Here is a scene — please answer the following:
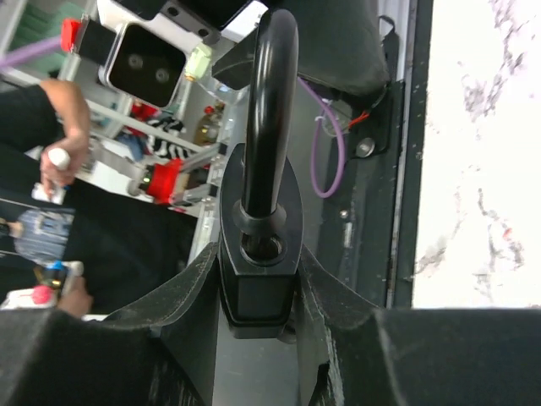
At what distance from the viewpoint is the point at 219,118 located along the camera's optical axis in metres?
2.127

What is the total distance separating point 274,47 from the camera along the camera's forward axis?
65 mm

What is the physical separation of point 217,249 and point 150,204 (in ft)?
3.219

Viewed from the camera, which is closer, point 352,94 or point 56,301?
point 352,94

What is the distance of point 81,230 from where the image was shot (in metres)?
0.852

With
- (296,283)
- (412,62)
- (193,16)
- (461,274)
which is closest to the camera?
(296,283)

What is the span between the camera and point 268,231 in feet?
0.288

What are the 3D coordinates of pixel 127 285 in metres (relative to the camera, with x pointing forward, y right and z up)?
(0.917, -0.404, -0.224)

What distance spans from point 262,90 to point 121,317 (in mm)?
56

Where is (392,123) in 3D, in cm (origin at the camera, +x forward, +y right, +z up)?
(46.1, 16.7, 11.3)

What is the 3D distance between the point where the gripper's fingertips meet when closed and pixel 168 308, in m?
0.073

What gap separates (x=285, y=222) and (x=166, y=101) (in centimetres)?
18.0

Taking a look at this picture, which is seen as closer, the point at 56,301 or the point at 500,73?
the point at 500,73

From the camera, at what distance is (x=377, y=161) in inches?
18.32

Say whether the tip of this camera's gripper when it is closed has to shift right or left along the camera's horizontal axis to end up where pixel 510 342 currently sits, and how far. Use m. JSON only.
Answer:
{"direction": "right", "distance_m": 0.029}

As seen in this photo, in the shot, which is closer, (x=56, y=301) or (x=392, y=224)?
(x=392, y=224)

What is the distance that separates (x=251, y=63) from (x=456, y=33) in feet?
1.222

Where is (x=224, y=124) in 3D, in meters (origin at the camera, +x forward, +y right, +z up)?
(0.944, -0.137, 0.227)

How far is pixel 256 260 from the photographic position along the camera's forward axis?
0.092m

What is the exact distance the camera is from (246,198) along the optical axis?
8.5 cm

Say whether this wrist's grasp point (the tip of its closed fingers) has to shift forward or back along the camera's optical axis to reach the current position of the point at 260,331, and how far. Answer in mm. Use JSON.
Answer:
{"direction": "back", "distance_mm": 40}

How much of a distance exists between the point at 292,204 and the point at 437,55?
0.443 m

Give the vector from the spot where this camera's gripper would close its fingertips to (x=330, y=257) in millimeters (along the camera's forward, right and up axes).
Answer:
(335, 90, -57)

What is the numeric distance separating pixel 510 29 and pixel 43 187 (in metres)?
0.936

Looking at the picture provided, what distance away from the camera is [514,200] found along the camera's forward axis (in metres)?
0.318

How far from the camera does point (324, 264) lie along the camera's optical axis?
0.490 metres

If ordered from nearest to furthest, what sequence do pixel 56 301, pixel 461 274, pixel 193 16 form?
1. pixel 193 16
2. pixel 461 274
3. pixel 56 301
